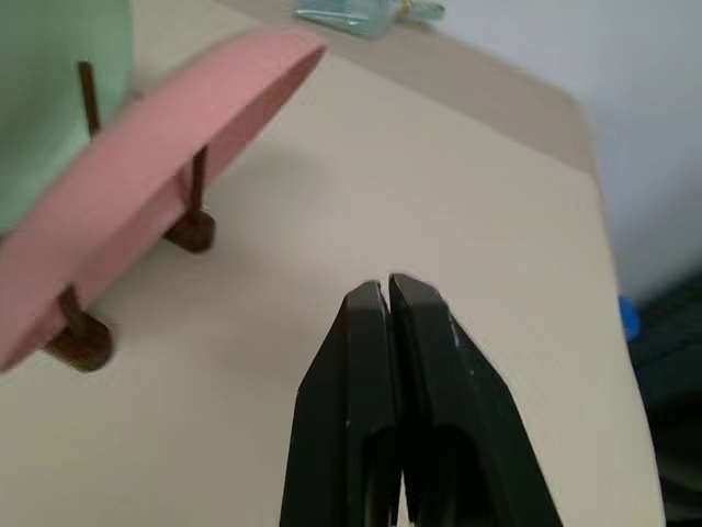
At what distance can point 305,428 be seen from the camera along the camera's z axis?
61 mm

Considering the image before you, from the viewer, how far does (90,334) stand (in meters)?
0.228

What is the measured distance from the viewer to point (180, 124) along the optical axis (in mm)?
129

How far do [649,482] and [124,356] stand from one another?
345 millimetres

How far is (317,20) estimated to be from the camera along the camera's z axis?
532mm

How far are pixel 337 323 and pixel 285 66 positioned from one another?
0.384 ft

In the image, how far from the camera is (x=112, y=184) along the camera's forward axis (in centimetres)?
11.5

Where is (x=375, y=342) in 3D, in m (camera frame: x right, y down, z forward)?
(0.005, 0.013, 0.069)

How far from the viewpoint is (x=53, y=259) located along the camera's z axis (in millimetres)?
122

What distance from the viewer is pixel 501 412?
0.202 ft

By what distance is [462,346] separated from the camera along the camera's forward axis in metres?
0.069

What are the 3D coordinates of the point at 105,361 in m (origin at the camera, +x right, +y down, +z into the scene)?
(-0.132, 0.055, 0.237)

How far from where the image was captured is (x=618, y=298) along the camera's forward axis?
396 millimetres

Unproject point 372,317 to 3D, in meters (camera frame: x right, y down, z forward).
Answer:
(0.005, 0.009, 0.075)

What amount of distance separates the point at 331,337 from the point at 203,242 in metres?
0.221
